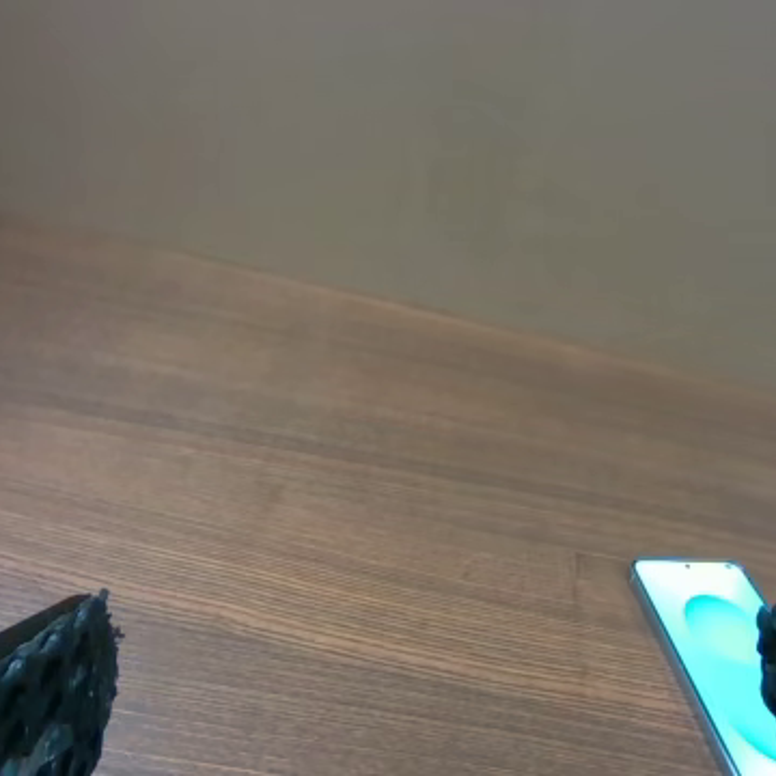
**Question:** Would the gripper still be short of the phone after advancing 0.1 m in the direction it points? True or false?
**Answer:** true

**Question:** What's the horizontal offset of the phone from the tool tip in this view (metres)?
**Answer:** right 0.13

